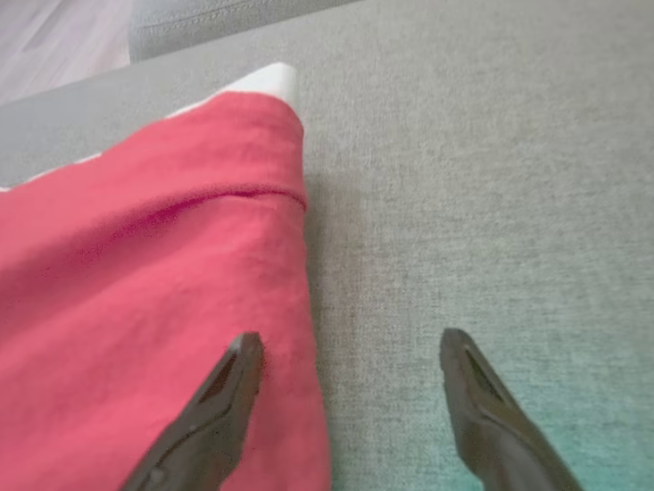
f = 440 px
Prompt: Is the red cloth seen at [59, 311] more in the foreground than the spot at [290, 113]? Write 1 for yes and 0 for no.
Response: 1

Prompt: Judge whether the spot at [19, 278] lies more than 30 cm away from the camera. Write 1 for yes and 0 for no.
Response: 0

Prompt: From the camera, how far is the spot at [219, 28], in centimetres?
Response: 45 cm

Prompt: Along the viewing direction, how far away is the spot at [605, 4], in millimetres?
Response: 207 mm

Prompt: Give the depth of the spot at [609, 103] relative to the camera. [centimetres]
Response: 17 cm

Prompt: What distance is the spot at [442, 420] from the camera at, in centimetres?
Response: 11 cm

